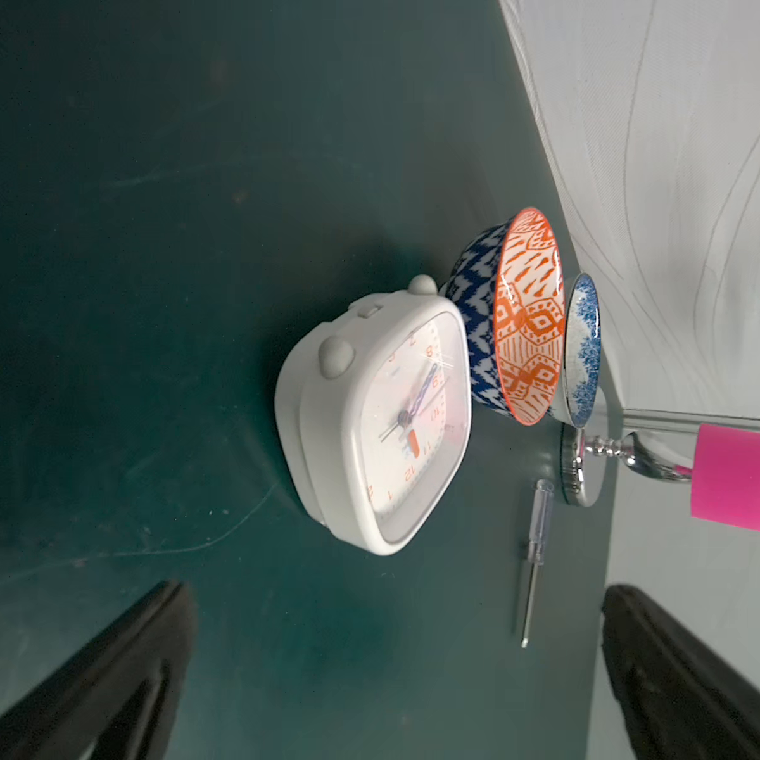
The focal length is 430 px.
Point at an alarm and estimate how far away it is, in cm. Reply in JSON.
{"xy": [372, 402], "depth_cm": 15.5}
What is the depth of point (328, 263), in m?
0.189
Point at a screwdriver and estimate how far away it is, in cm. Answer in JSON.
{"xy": [544, 492], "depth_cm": 42.7}
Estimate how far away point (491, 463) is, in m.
0.335
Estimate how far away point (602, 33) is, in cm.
35.5
